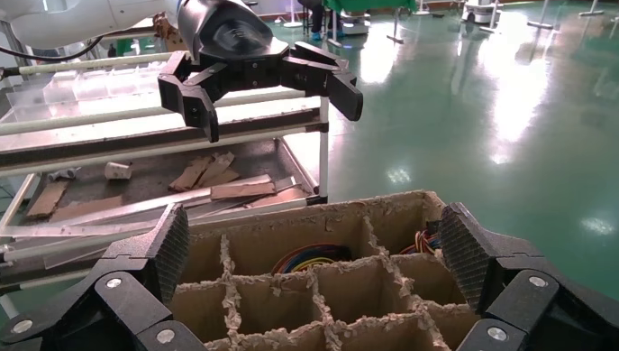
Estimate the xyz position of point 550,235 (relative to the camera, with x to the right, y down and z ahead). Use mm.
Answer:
(1196, 303, 2008)

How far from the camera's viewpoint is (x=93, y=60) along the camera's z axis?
1460 millimetres

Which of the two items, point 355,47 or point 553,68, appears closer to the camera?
point 553,68

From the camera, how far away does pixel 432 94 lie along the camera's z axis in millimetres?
3813

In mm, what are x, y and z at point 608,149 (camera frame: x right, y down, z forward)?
(2035, -175, 2790)

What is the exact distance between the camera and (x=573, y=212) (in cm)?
217.3

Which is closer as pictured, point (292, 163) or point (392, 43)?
point (292, 163)

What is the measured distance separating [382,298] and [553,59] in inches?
207.74

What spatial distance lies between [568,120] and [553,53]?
86.27 inches

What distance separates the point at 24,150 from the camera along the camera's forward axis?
98.0 centimetres

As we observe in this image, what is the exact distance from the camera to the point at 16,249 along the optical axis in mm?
1144

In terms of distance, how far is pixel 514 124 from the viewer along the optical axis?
317.2cm

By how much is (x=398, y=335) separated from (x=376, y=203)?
189 mm

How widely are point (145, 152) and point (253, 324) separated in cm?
78.9

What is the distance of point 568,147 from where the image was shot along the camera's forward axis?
283.5 cm

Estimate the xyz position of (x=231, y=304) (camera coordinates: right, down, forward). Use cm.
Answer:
(-8.0, 13.1, 38.9)

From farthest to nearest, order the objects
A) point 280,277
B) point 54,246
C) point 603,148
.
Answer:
point 603,148, point 54,246, point 280,277

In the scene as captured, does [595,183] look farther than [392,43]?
No

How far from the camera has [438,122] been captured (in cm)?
325.2

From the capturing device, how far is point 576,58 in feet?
15.60

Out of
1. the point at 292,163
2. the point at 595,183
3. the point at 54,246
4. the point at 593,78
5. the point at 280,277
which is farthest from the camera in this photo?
the point at 593,78

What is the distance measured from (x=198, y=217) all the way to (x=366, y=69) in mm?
3620

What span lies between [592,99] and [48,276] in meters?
4.20
